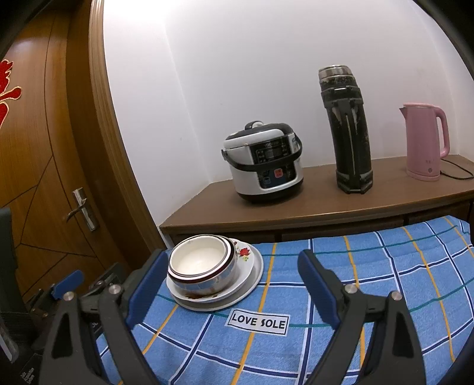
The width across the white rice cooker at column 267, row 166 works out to 0.21 m.
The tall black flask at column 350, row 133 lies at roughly 0.33 m from the camera.
